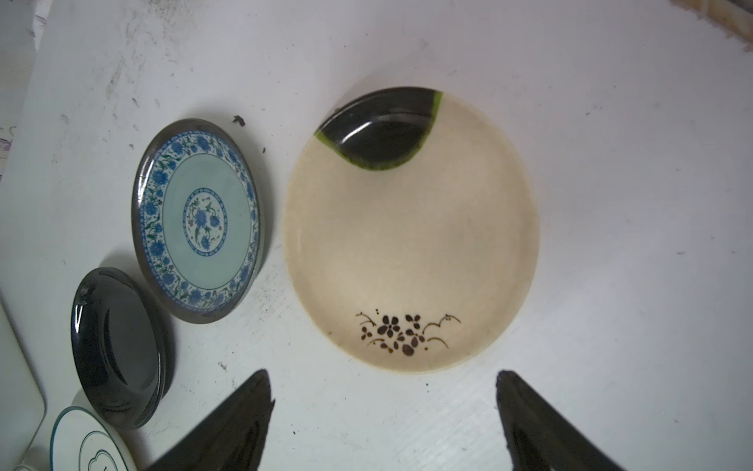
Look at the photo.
If the blue patterned plate at [194, 210] were pushed directly away from the centre of the photo, which way would it move in the image, right or left? Format: JSON
=> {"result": "left"}
If this photo were printed and then turned round through a half circle, which side would the blue patterned plate at [194, 210] be on, left or right? Format: JSON
=> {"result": "right"}
